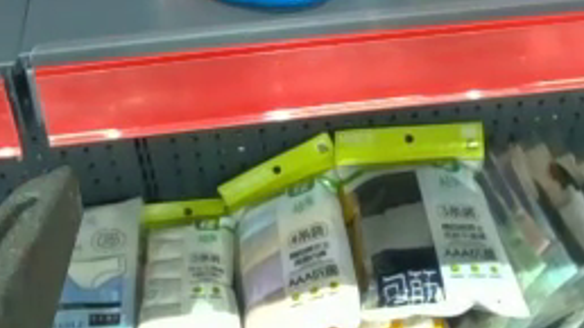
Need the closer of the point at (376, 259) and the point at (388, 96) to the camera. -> point at (388, 96)
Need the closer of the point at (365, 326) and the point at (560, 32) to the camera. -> point at (560, 32)
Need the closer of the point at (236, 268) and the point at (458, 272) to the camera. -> point at (458, 272)
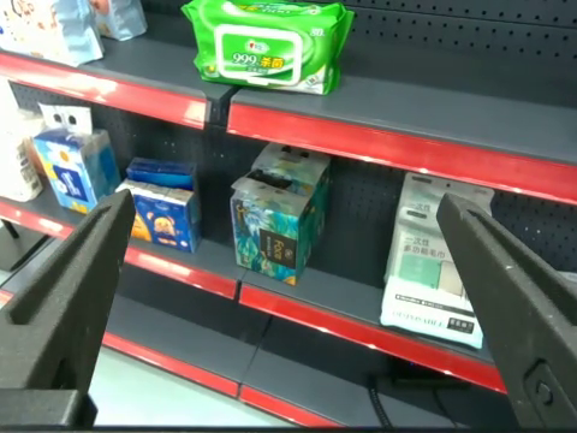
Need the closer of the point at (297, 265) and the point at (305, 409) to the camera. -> point at (297, 265)
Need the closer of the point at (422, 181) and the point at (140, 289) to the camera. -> point at (422, 181)
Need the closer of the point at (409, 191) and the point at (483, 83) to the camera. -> point at (483, 83)
